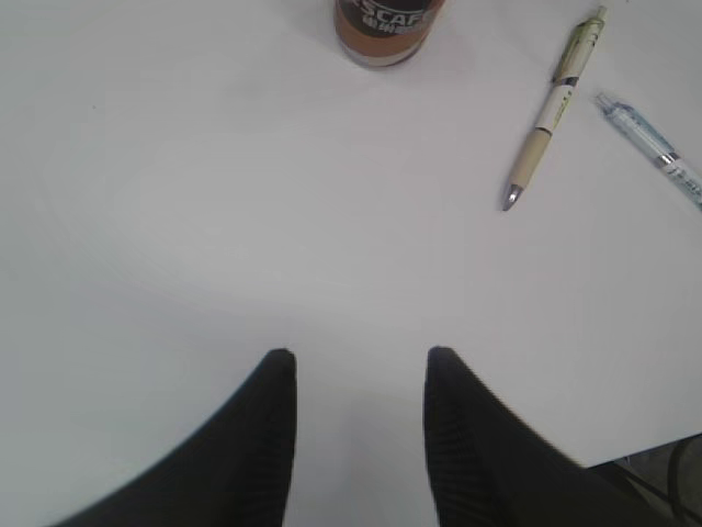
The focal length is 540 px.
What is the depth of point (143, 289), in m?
0.301
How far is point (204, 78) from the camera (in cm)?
31.9
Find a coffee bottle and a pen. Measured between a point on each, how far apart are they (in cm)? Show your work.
Coffee bottle: pixel (381, 32), depth ≈ 28.5 cm
Pen: pixel (584, 38), depth ≈ 34.0 cm
Difference in the image plane ≈ 13.1 cm
Depth difference = 34.0 − 28.5 = 5.5 cm
Distance = √(difference in the image plane² + depth difference²) = √(13.1² + 5.5²) = 14.2 cm
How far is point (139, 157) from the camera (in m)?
0.309
